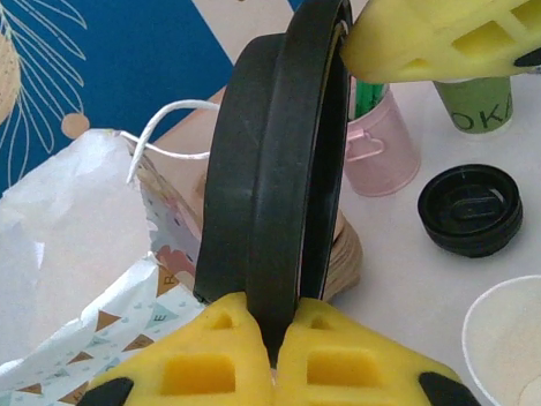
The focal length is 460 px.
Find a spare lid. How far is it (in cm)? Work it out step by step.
Pixel: (471, 211)
Opposite edges: (424, 227), (519, 195)
Apparent size = √((519 - 424)² + (227 - 195)²) = 100 px
True size ≈ 8.7 cm
Depth = focal length × true size / apparent size = 460 × 8.7 / 100 = 40.0 cm
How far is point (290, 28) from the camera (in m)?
0.086
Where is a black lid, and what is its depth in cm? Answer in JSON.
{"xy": [280, 171], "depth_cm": 7.3}
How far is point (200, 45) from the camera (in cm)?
64.2
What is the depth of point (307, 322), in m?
0.082
